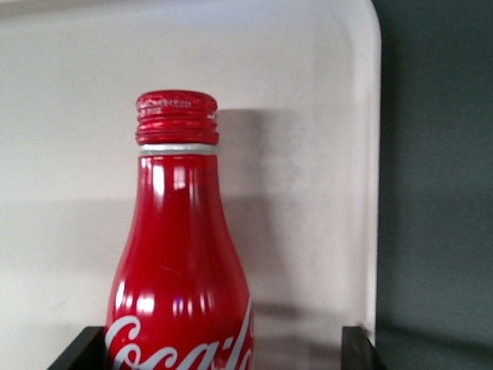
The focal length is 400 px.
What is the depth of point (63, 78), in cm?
19.5
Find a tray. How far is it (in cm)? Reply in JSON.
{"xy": [13, 155], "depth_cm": 20.4}
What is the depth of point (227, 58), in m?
0.173
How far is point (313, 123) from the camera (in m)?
0.164
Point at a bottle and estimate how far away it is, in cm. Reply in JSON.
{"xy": [177, 301], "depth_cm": 12.5}
